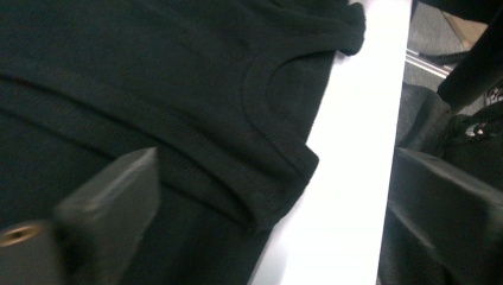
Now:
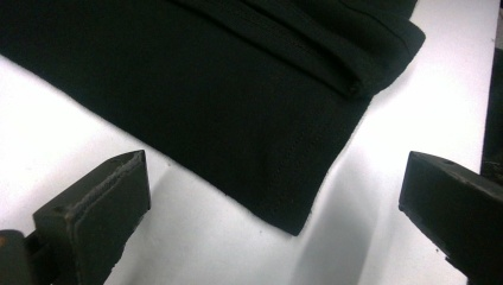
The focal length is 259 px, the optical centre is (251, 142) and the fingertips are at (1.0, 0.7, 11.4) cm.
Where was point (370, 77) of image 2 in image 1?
[265, 215]
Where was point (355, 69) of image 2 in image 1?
[250, 203]
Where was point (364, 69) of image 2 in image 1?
[259, 203]
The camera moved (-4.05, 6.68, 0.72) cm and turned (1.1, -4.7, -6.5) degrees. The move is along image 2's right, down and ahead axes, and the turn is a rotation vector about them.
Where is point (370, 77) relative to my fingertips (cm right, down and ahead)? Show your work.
In image 1: (265, 215)
Lens distortion: small
Without the rotation = (265, 215) rotated by (-1.1, 4.7, 6.5) degrees = (278, 223)
Disparity in y = 223 - 77 = 146 px
Pixels from centre = 223 - 142 = 81 px
Depth = (focal length * move down - pixels from centre * move ahead) / disparity = (259 * 6.68 - 81 * 0.72) / 146 = (1730.12 - 58.32) / 146 = 1671.8 / 146 = 11.5 cm
Right of the camera = (x - centre x) * depth / focal length = (370 - 251) * 11.5 / 259 = 5.3 cm
Down from the camera = (y - centre y) * depth / focal length = (77 - 142) * 11.5 / 259 = -2.9 cm
Offset = (right, down, depth) - fingertips = (5.3, -2.9, 11.5) - (1.0, 0.7, 11.4) = (4.3, -3.6, 0.1) cm
Between the fingers? no
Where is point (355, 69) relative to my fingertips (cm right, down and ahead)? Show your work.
In image 1: (250, 203)
Lens distortion: small
Without the rotation = (250, 203) rotated by (-1.1, 4.7, 6.5) degrees = (264, 209)
Disparity in y = 209 - 69 = 140 px
Pixels from centre = 209 - 142 = 67 px
Depth = (focal length * move down - pixels from centre * move ahead) / disparity = (259 * 6.68 - 67 * 0.72) / 140 = (1730.12 - 48.24) / 140 = 1681.88 / 140 = 12.0 cm
Right of the camera = (x - centre x) * depth / focal length = (355 - 251) * 12.0 / 259 = 4.8 cm
Down from the camera = (y - centre y) * depth / focal length = (69 - 142) * 12.0 / 259 = -3.4 cm
Offset = (right, down, depth) - fingertips = (4.8, -3.4, 12.0) - (1.0, 0.7, 11.4) = (3.8, -4.1, 0.6) cm
Between the fingers? no
